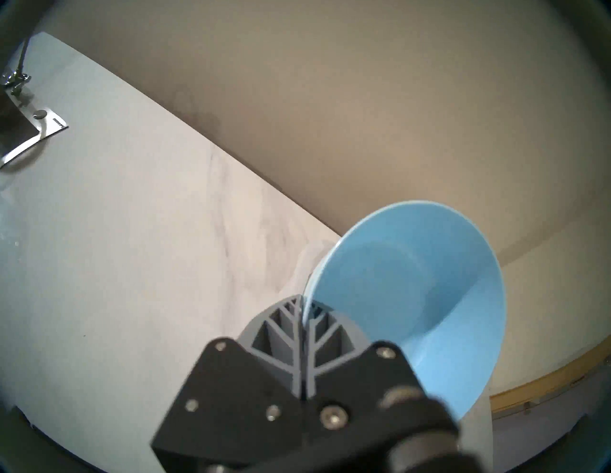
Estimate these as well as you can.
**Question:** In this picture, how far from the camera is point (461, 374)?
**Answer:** 15.0 centimeters.

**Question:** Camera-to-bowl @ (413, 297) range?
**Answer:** 18.3 centimeters.

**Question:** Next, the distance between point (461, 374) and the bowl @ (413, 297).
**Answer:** 6.7 centimeters.

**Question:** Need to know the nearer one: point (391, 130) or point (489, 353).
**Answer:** Point (489, 353).

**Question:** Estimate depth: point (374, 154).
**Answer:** 81.9 centimeters.

